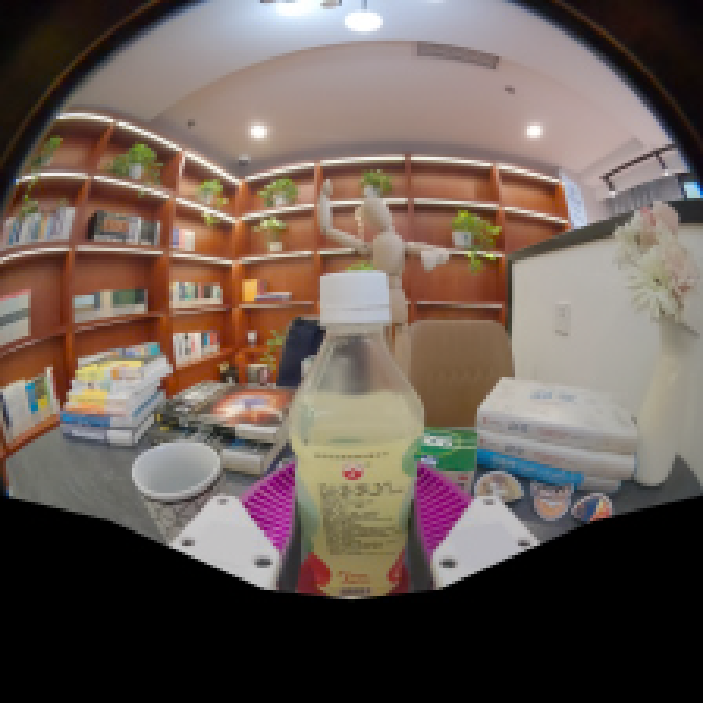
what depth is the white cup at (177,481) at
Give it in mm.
174 mm

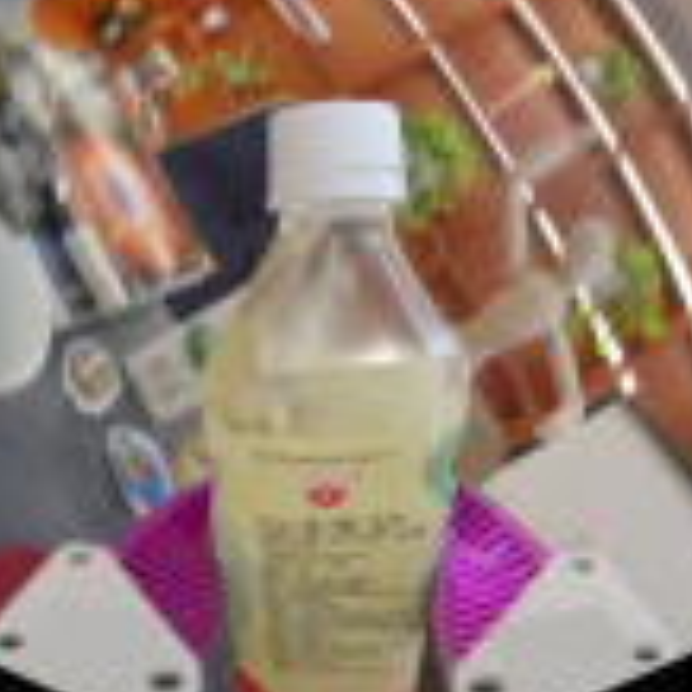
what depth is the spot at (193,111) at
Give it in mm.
2306 mm

